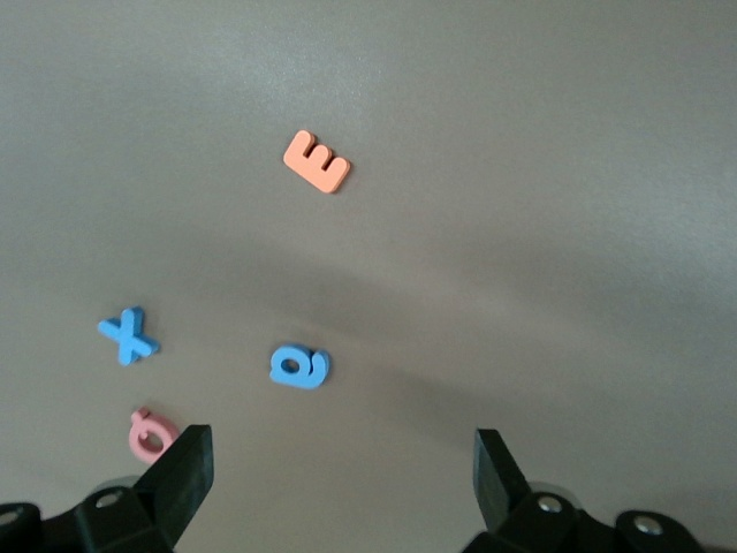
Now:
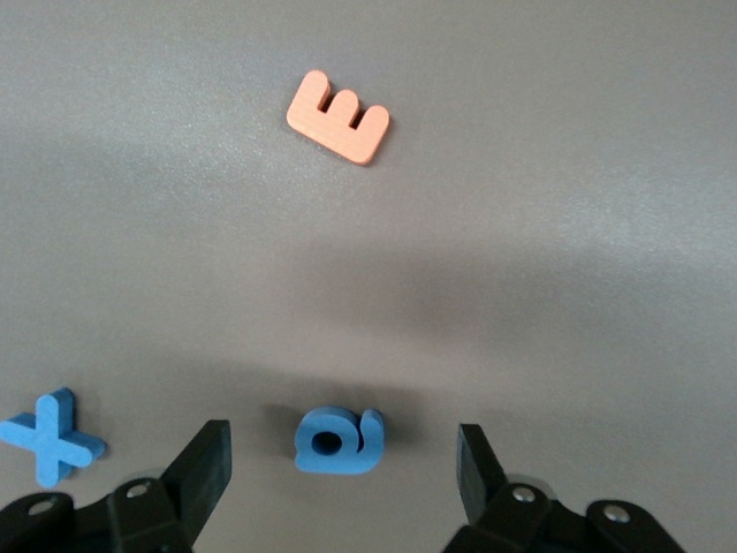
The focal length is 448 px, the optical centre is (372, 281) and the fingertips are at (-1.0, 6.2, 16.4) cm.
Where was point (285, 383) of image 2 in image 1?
[269, 324]
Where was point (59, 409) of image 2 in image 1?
[134, 319]
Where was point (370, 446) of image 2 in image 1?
[317, 372]
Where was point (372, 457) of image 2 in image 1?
[318, 379]
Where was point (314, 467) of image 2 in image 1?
[282, 380]
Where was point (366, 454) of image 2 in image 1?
[315, 376]
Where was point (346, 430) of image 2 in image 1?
[303, 360]
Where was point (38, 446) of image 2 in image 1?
[121, 339]
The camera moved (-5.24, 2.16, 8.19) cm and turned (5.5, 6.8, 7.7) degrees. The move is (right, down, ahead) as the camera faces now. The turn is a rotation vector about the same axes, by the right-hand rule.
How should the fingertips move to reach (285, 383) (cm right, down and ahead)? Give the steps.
Match in image 1: (269, 324)
Lens distortion: small
Corrected for the turn = (269, 324) rotated by (-5.5, -6.8, -7.7) degrees = (219, 388)
Parallax in x = 219 − 285 = -66 px
Pixels from centre = 219 − 372 = -153 px
Depth = (focal length × move right − pixels from centre × move ahead) / parallax = (448 × (-5.24) − (-153) × 8.19) / (-66) = (-2347.52 − (-1253.07)) / (-66) = -1094.45 / (-66) = 16.6 cm
Right of the camera = (x − centre x) × depth / focal length = (285 − 372) × 16.6 / 448 = -3.2 cm
Down from the camera = (y − centre y) × depth / focal length = (383 − 281) × 16.6 / 448 = 3.8 cm
From the fingertips = (right, down, depth) − fingertips = (-3.2, 3.8, 16.6) − (-1.0, 6.2, 16.4) = (-2.2, -2.4, 0.2) cm
Is that point where the fingertips would close? no
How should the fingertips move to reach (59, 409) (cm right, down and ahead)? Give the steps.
Match in image 1: (134, 319)
Lens distortion: small
Corrected for the turn = (134, 319) rotated by (-5.5, -6.8, -7.7) degrees = (67, 406)
Parallax in x = 67 − 59 = 8 px, too small to triangulate
Depth ≈ 16.7 cm
Right of the camera = (x − centre x) × depth / focal length = (59 − 372) × 16.7 / 448 = -11.7 cm
Down from the camera = (y − centre y) × depth / focal length = (409 − 281) × 16.7 / 448 = 4.8 cm
From the fingertips = (right, down, depth) − fingertips = (-11.7, 4.8, 16.7) − (-1.0, 6.2, 16.4) = (-10.7, -1.4, 0.3) cm
Is that point where the fingertips would close? no
